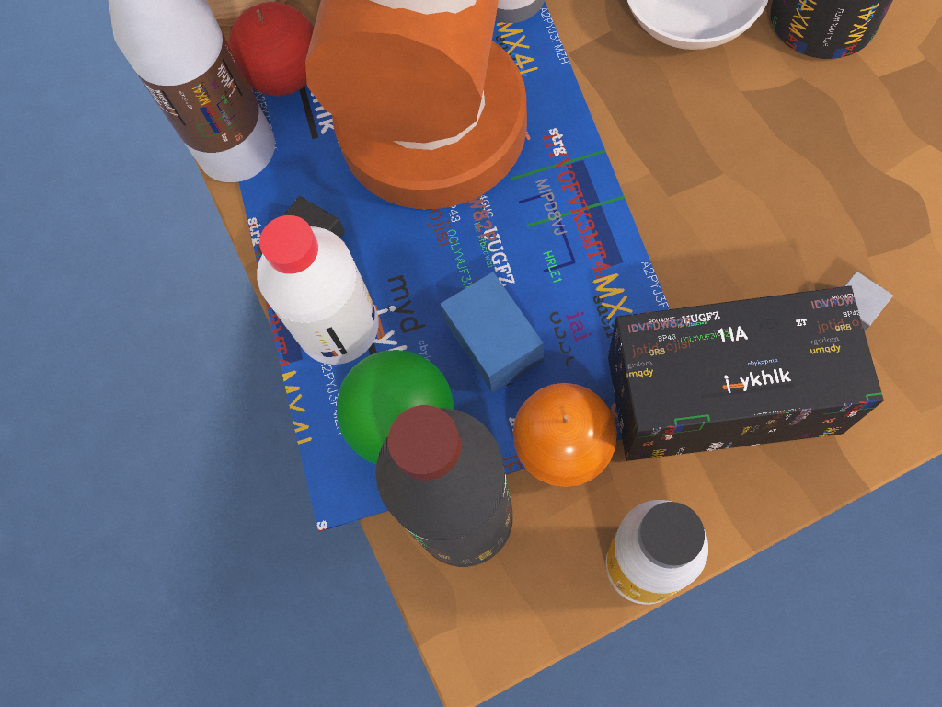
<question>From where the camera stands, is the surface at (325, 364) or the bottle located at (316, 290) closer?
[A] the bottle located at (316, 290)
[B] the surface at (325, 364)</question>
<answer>A</answer>
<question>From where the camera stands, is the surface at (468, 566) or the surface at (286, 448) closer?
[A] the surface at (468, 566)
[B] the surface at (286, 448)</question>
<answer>A</answer>
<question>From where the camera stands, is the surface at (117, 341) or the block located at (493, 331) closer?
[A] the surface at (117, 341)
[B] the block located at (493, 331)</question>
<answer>B</answer>
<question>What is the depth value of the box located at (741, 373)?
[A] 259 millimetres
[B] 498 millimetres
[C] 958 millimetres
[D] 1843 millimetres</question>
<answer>B</answer>
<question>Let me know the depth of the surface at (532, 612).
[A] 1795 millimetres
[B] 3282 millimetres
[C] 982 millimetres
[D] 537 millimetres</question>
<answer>D</answer>
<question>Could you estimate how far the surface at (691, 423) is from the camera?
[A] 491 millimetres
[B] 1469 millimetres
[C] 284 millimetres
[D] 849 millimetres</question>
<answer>A</answer>
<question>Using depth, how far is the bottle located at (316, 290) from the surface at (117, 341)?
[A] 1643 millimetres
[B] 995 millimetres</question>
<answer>B</answer>
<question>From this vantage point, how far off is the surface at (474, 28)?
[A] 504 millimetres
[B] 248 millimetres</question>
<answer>A</answer>
